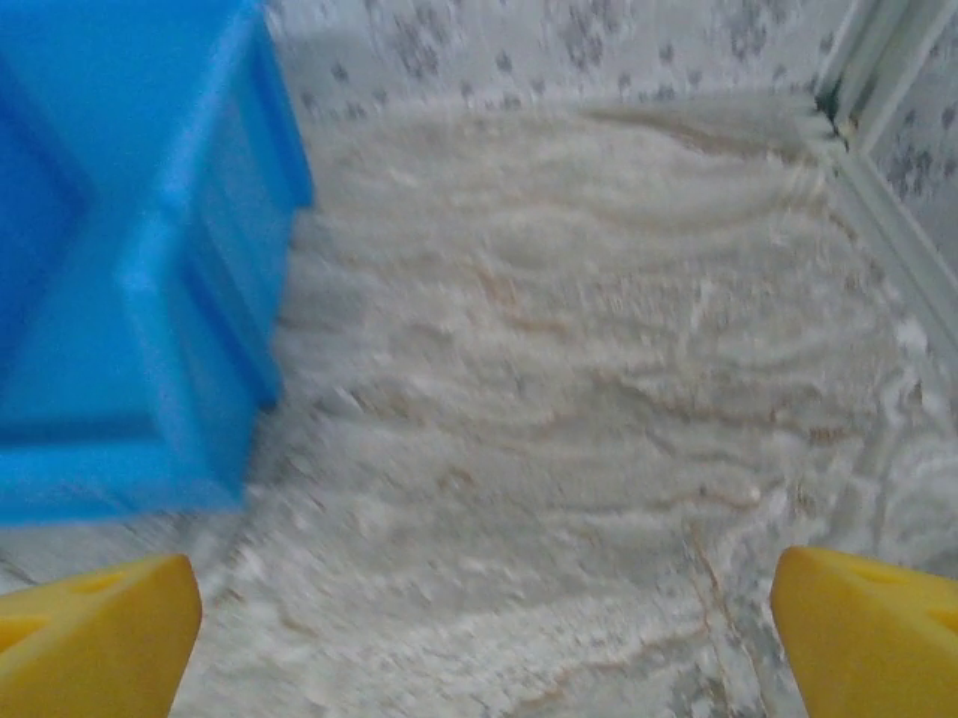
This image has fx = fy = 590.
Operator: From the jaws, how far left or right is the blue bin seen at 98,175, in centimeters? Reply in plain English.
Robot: To be in line with the blue bin seen at 98,175, the fingertips should slide 23.2 centimeters to the left.
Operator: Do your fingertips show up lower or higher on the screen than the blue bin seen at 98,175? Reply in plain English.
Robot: The fingertips are lower in the picture.
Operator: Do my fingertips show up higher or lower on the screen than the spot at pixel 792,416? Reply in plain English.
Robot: In the camera image, the fingertips appear lower than the spot at pixel 792,416.
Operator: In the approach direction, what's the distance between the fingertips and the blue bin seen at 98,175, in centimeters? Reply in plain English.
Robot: Along the gripper's pointing direction, the blue bin seen at 98,175 lies ahead of the fingertips by 29.6 centimeters.
